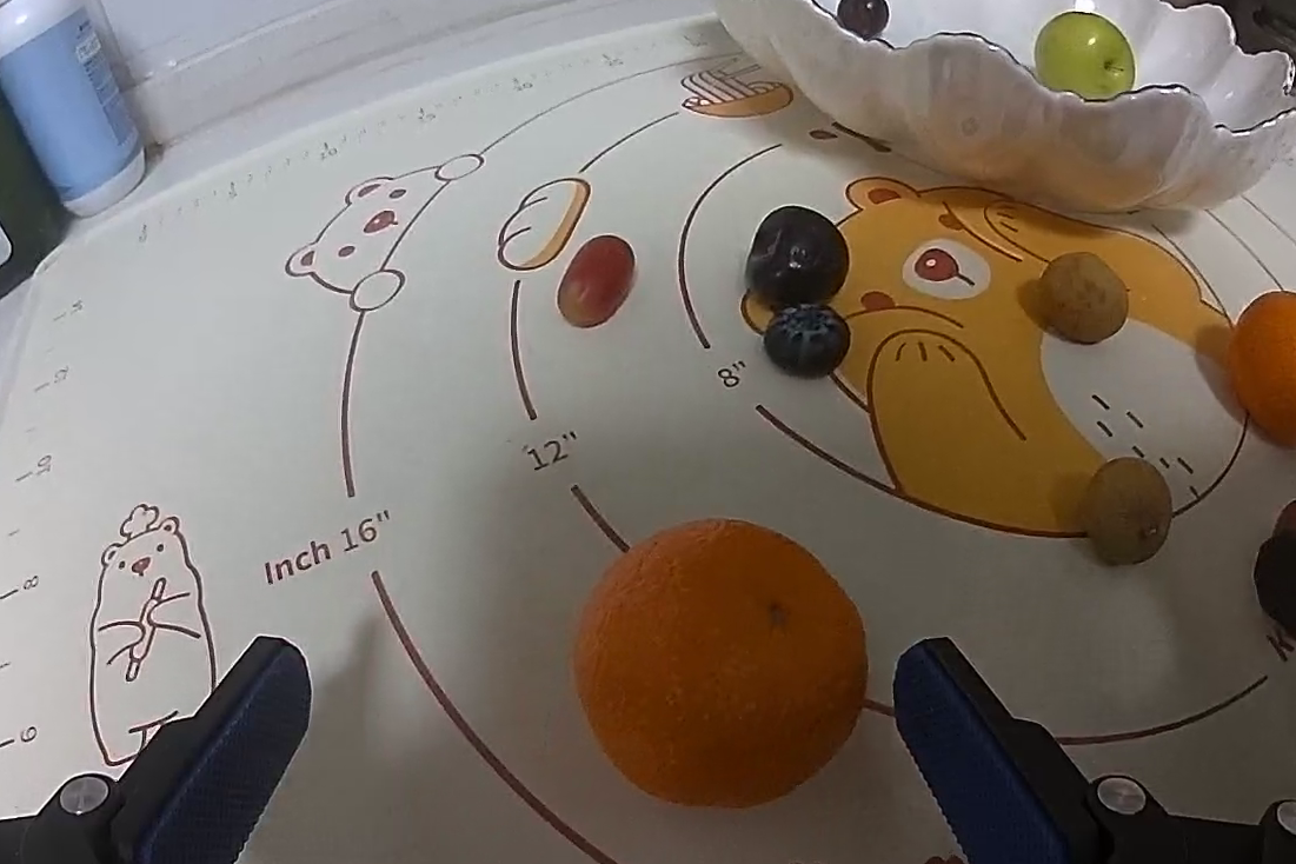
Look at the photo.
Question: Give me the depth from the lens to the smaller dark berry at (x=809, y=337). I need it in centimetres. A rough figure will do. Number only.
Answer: 17

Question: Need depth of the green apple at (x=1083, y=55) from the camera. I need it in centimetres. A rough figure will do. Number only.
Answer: 23

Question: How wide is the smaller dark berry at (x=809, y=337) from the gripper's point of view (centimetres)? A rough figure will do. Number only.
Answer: 2

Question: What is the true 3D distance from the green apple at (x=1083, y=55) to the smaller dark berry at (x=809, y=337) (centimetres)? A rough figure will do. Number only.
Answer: 22

